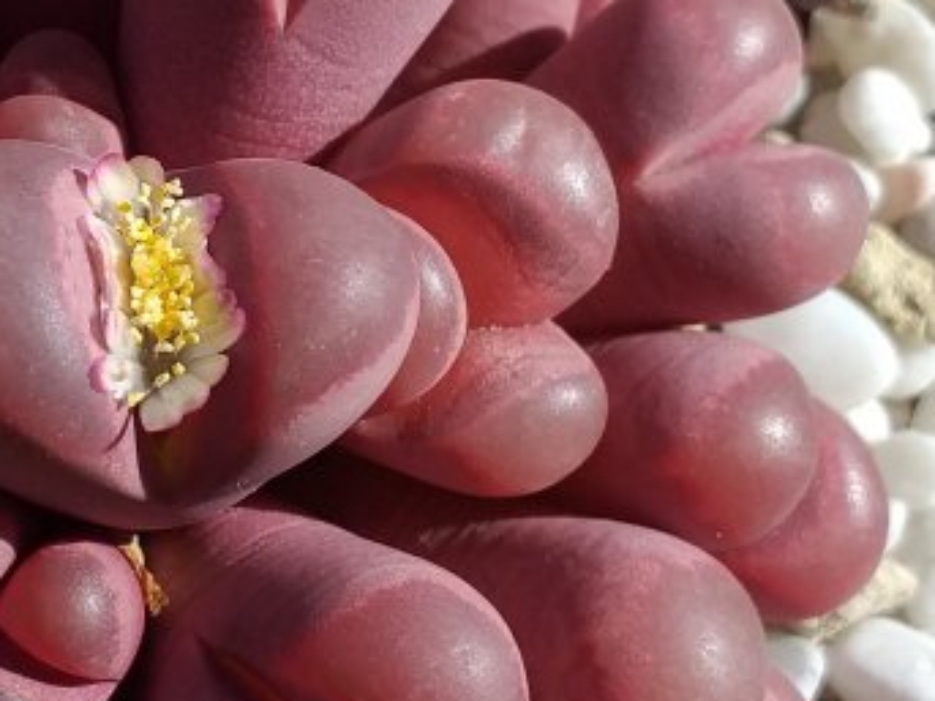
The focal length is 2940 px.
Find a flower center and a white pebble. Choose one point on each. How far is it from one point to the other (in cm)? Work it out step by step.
Flower center: pixel (156, 293), depth ≈ 13.7 cm
White pebble: pixel (830, 347), depth ≈ 17.6 cm
Difference across the image ≈ 4.1 cm
Depth difference = 17.6 - 13.7 = 3.9 cm
Distance = √(difference across the image² + depth difference²) = √(4.1² + 3.9²) = 5.7 cm
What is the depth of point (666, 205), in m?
0.153
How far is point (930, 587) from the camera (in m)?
0.176
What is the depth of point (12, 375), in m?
0.134
